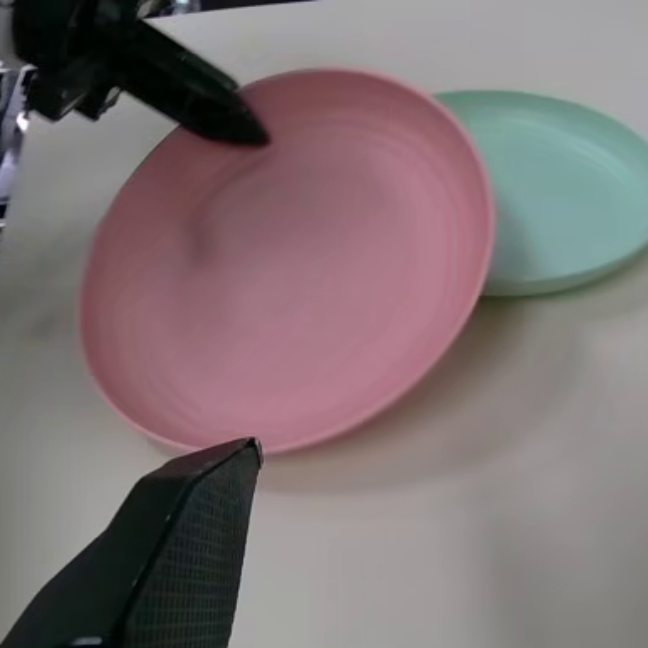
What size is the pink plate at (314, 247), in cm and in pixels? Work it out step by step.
Physical size ≈ 18.4 cm
Opposite edges: (98, 382), (474, 148)
Apparent size = √((474 - 98)² + (382 - 148)²) = 443 px
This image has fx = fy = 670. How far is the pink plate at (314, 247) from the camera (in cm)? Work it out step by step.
Depth = focal length × physical size / apparent size = 670 × 18.4 / 443 = 27.8 cm
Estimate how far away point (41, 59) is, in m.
0.26
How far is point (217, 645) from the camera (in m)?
0.08
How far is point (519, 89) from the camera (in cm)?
43.0
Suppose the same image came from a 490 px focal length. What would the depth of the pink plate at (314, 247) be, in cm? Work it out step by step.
Depth = focal length × physical size / apparent size = 490 × 18.4 / 443 = 20.4 cm
